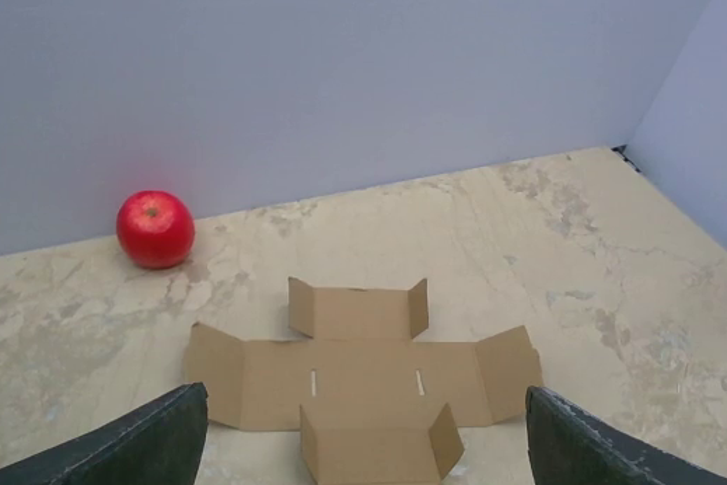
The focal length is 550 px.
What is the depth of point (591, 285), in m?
0.68
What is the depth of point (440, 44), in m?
0.62
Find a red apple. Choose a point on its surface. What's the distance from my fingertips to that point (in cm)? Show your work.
Where the fingertips would meet: at (363, 397), depth: about 14.8 cm
Red apple: at (154, 229), depth: about 53.5 cm
Ahead = object depth - fingertip depth = 53.5 - 14.8 = 38.7 cm
Right of the fingertips: about -22.7 cm
Down from the fingertips: about -10.1 cm
Straight-line distance = sqrt(ahead^2 + right^2 + down^2) = sqrt(38.7^2 + (-22.7)^2 + (-10.1)^2) = 46.0 cm
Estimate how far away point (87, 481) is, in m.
0.09
